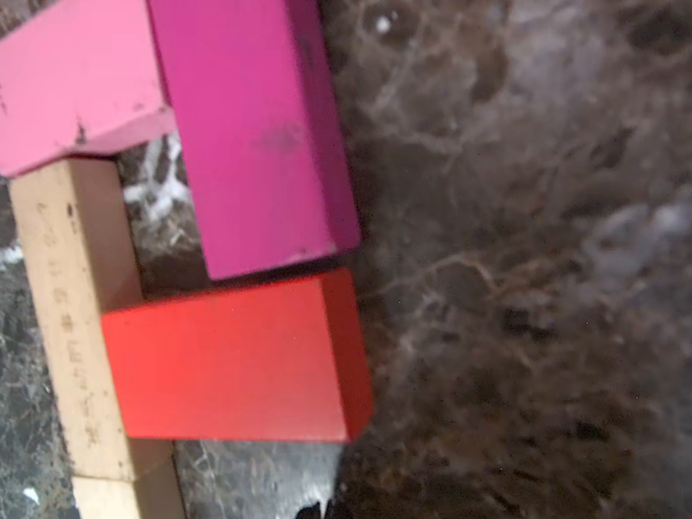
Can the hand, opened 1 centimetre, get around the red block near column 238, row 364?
no
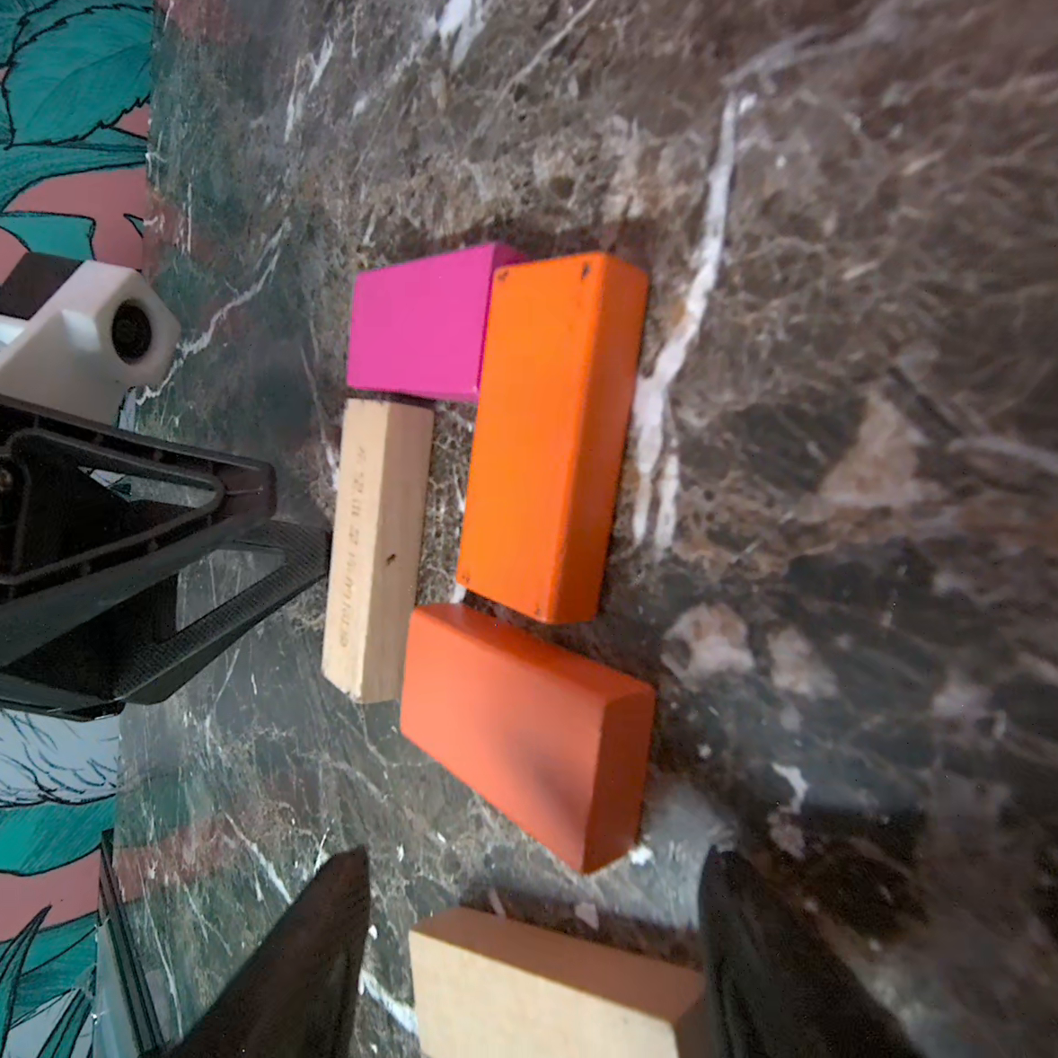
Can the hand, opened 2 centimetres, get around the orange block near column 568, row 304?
no
